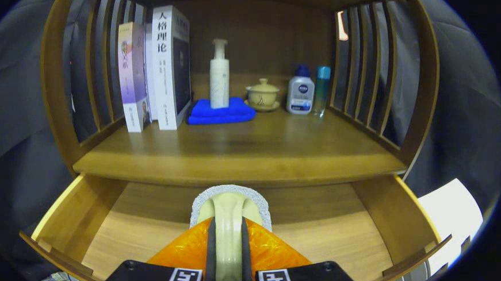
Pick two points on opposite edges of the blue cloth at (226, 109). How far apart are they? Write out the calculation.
Physical size ≈ 12.3 cm
Edge pixels: (191, 112), (253, 108)
Size in the image = √((253 - 191)² + (112 - 108)²) = 62 px
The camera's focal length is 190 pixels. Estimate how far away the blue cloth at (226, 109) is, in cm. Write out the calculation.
Depth = focal length × physical size / size in the image = 190 × 12.3 / 62 = 37.7 cm
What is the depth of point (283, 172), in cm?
21.8
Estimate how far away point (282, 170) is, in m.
0.222
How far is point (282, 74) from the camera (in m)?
0.460
